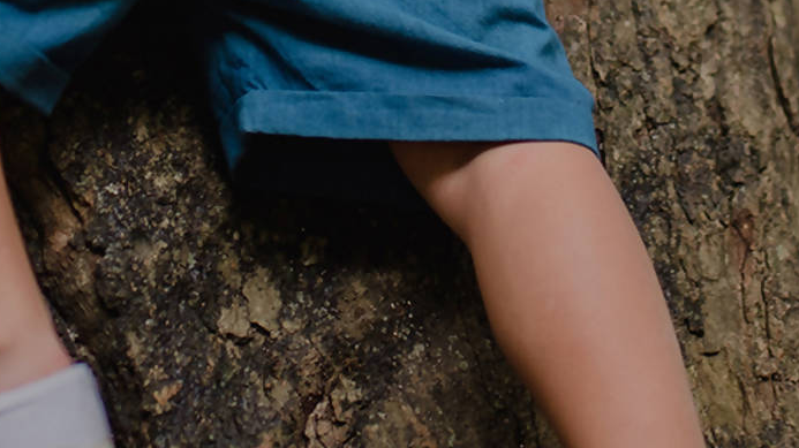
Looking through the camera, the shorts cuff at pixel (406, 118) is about 77.6 centimeters away.
